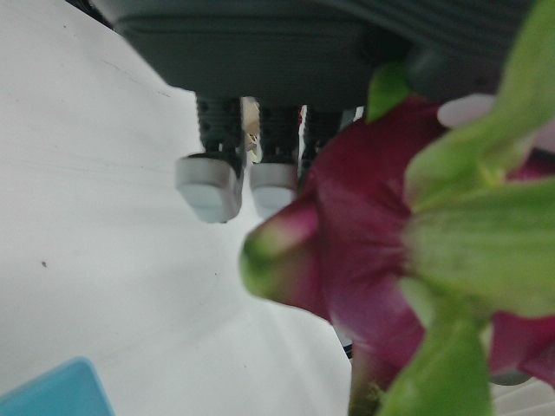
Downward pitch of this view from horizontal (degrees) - 15 degrees
